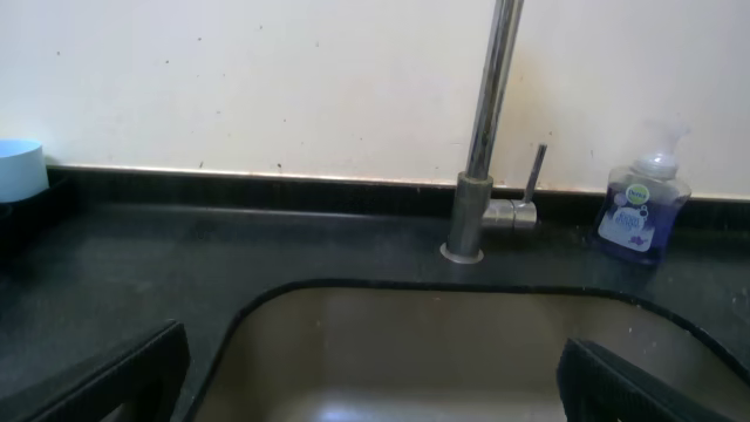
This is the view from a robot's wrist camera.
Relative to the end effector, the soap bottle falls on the right.
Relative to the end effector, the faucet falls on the right.
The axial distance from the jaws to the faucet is 0.291 m.
